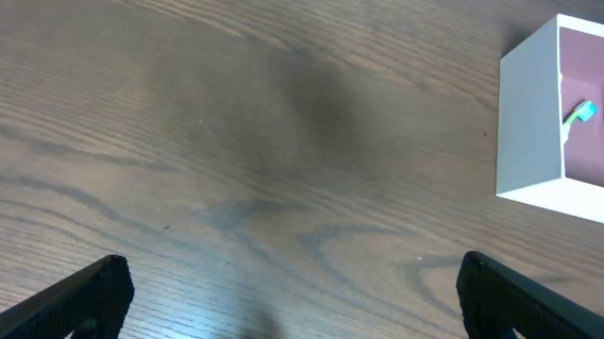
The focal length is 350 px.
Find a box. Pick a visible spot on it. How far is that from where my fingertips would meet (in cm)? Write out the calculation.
Where the fingertips would meet: pixel (284, 271), depth ≈ 9.5 cm
Box: pixel (585, 53), depth ≈ 41.7 cm
Ahead = object depth - fingertip depth = 41.7 - 9.5 = 32.2 cm
Right of the fingertips ≈ 36.4 cm
Down from the fingertips ≈ -15.1 cm
Distance = √(ahead² + right² + down²) = √(32.2² + 36.4² + (-15.1)²) = 50.9 cm
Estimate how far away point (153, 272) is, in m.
0.334
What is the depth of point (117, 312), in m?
0.089
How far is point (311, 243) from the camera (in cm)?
35.9
